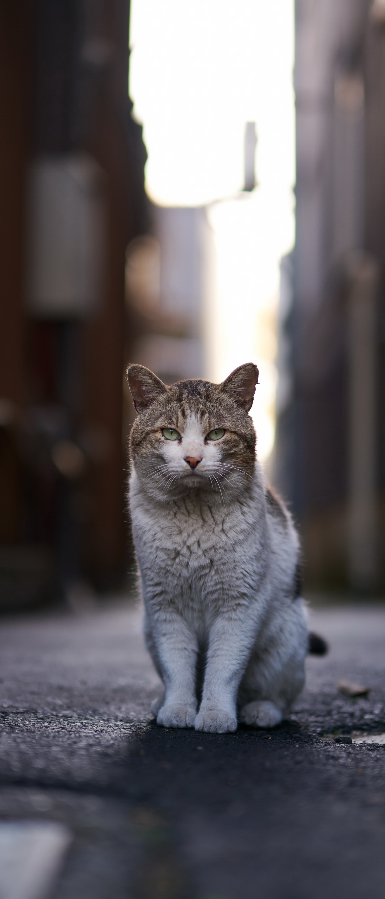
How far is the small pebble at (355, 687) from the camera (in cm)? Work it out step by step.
Edge pixels: (337, 683), (368, 693)
Physical size ≈ 12.0 cm
Size in pixels = √((368 - 337)² + (693 - 683)²) = 33 px
Focal length ≈ 810 px
Depth = focal length · physical size / size in pixels = 810 · 12.0 / 33 = 294.5 cm
